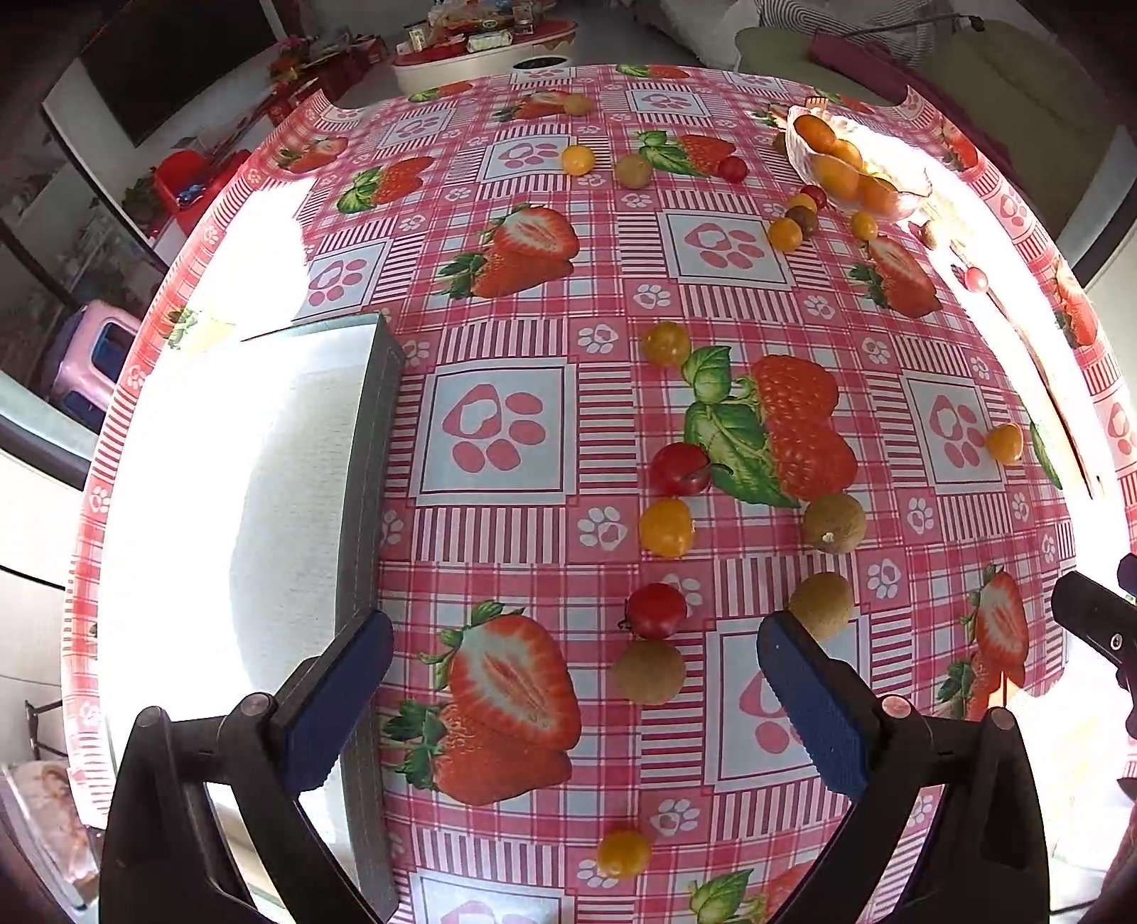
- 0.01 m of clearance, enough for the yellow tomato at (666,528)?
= No
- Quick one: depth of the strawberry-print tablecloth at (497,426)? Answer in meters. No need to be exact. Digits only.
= 0.19
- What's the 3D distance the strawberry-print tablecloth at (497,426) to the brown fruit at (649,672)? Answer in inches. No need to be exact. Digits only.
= 5
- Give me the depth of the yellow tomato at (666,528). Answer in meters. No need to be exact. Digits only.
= 0.16
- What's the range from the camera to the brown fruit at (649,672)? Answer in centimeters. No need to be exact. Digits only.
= 14
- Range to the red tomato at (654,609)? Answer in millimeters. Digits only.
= 148
